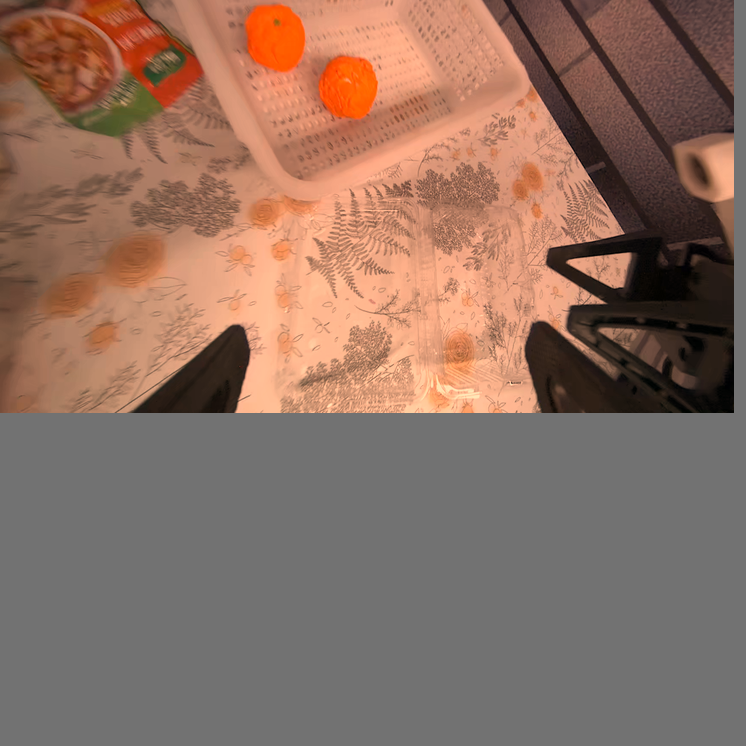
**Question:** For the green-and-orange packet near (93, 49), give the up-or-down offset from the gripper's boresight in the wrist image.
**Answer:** Around 2.4 in up, I think.

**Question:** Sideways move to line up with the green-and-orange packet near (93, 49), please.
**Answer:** It's 10.8 in left.

